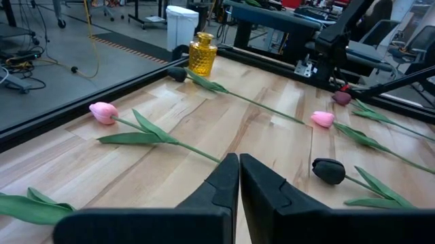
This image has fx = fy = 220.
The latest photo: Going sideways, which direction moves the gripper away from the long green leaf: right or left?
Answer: right
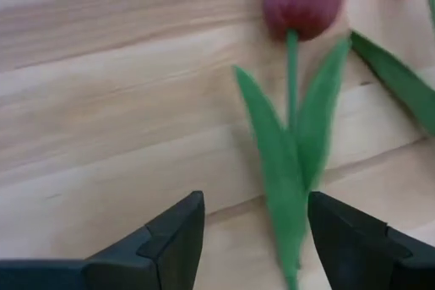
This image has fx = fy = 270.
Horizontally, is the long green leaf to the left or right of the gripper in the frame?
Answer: right
